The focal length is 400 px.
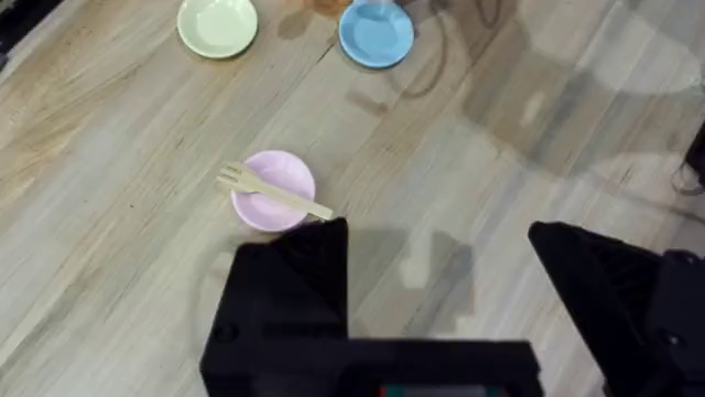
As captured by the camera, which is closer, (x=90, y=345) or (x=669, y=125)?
(x=90, y=345)

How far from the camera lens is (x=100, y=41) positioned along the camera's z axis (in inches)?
15.94

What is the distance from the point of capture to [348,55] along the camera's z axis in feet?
1.39

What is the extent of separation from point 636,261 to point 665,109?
1.399 ft

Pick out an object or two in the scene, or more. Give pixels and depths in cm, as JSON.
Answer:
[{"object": "wooden fork", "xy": [273, 190], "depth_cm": 38.0}, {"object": "pink plate", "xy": [282, 169], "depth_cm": 39.2}]

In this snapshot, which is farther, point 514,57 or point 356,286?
point 514,57

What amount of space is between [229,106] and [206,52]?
0.192 feet

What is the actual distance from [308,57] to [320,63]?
0.01m

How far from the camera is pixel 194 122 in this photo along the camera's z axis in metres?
0.40

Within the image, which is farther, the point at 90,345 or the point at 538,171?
the point at 538,171

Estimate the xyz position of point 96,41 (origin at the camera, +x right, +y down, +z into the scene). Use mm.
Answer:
(-255, -162, 404)

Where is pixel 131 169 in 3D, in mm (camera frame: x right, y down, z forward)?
(-210, -32, 386)

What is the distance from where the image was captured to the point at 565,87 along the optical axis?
0.44 m

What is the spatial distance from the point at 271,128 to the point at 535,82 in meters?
0.29

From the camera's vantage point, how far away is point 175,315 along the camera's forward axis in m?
0.37

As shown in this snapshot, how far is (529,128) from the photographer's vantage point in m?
0.43

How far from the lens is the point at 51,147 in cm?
38.3

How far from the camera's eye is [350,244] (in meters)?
0.39
